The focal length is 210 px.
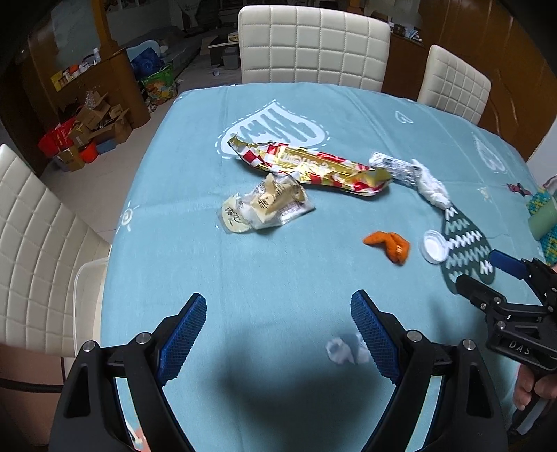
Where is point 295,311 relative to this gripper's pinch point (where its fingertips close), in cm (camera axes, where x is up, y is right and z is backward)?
(-3.3, 1.5, -5.3)

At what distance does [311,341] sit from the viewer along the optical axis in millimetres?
171

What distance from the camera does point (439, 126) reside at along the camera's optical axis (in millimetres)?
357

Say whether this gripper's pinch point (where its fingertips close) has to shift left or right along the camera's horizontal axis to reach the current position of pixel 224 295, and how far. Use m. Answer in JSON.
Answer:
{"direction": "left", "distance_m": 0.051}

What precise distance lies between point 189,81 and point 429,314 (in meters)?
3.117

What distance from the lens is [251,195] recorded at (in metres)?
0.214

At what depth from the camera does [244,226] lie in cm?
21.3

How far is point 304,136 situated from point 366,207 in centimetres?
14.3

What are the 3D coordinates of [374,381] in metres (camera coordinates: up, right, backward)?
(-0.136, 0.089, -0.150)

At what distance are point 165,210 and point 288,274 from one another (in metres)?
0.164

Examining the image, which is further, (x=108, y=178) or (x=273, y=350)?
(x=108, y=178)

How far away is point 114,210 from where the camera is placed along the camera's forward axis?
1146 mm

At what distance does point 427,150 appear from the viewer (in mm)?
302

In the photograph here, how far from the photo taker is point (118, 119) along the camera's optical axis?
1300 mm

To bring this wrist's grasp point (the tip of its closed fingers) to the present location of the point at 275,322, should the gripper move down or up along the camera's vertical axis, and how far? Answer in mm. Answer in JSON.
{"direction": "down", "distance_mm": 42}

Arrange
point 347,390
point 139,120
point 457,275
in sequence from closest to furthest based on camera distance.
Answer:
point 347,390, point 457,275, point 139,120

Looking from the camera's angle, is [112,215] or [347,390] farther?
[112,215]

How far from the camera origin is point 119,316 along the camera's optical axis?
0.170 m

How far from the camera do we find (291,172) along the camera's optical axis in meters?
0.236

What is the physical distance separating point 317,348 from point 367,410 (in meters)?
0.086

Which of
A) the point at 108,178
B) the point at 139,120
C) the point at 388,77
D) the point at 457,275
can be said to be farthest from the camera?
the point at 139,120

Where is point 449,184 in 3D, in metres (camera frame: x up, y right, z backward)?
(0.087, 0.285, -0.265)

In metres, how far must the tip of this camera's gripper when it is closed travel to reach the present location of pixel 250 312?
0.067

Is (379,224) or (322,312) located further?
(379,224)

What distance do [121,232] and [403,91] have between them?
2.702ft

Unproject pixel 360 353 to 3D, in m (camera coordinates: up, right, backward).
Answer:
(-0.108, 0.075, -0.164)

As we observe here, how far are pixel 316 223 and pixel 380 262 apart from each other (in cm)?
8.1
